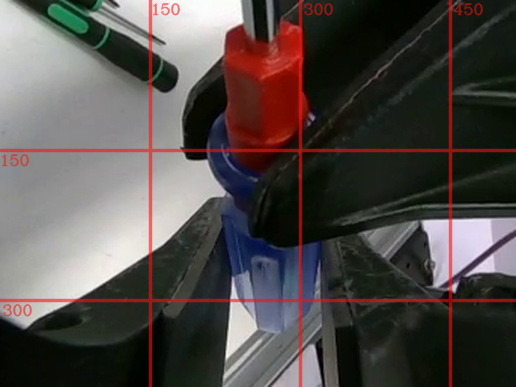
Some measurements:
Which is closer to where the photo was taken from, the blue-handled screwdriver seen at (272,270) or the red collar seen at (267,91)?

The red collar.

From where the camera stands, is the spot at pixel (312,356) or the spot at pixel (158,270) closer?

The spot at pixel (158,270).

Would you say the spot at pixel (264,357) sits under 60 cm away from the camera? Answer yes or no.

Yes.

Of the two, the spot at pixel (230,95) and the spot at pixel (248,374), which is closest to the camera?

The spot at pixel (230,95).

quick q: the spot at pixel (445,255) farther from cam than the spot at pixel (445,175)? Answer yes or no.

Yes.

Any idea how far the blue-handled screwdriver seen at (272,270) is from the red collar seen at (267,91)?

5.0 cm.

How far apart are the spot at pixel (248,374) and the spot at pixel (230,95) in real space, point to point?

36.8 cm.

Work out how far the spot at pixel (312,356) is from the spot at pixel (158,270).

40.3 cm.

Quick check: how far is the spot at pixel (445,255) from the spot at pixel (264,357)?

32.1 cm.

